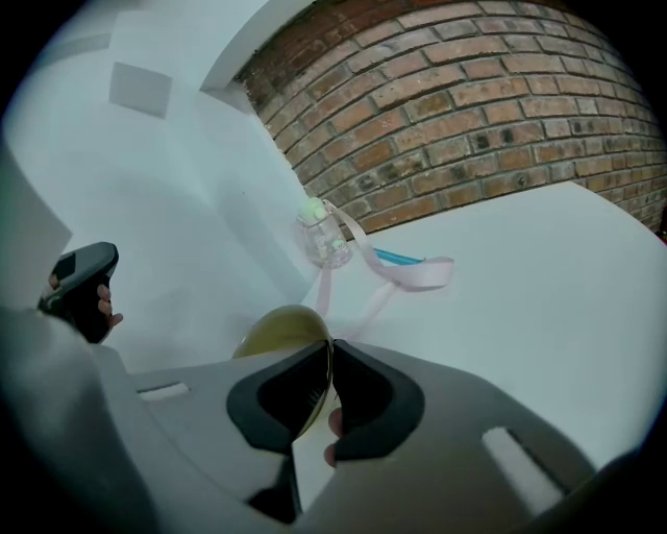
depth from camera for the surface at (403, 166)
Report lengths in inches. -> about 13.4 in
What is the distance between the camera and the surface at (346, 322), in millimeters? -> about 251 mm
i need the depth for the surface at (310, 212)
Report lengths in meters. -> about 0.345 m
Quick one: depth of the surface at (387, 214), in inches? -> about 17.1 in
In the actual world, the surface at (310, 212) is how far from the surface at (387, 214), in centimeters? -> about 23.1 cm
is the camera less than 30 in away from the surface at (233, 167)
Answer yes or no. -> yes
